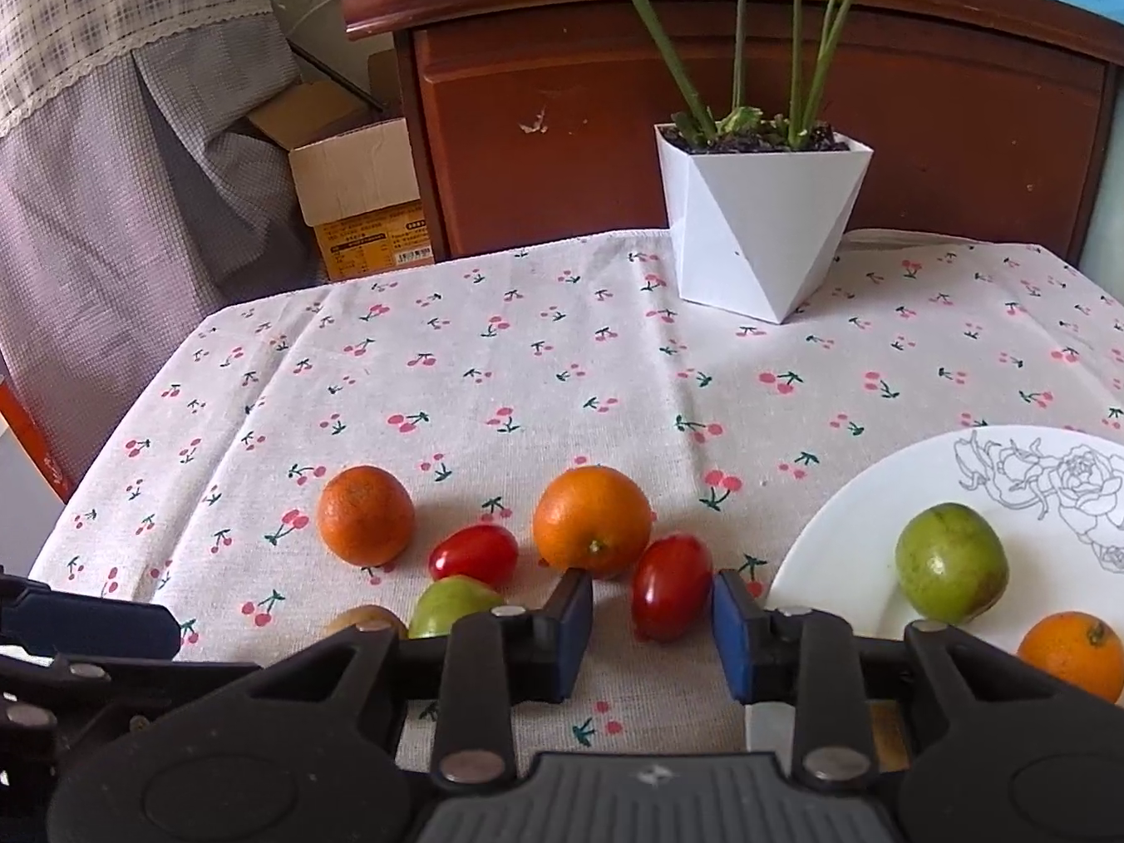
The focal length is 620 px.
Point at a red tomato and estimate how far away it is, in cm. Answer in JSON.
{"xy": [672, 575], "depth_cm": 15.5}
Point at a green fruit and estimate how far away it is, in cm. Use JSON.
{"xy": [950, 553], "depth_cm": 14.2}
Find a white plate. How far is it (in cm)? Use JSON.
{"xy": [1111, 556], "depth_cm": 16.2}
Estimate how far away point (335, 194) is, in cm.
42.6
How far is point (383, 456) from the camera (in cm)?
22.4
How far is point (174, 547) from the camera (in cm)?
18.5
